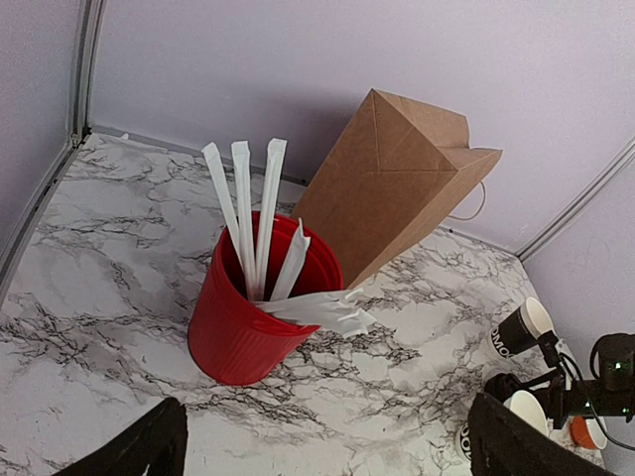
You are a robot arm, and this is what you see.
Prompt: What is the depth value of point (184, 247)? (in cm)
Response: 40.2 centimetres

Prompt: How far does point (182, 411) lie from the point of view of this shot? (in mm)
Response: 93 millimetres

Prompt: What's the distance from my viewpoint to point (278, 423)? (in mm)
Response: 315 millimetres

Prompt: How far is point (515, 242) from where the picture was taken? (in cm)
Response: 91.1 centimetres

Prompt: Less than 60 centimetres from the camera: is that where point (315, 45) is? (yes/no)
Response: Yes

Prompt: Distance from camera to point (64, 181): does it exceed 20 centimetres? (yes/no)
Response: Yes

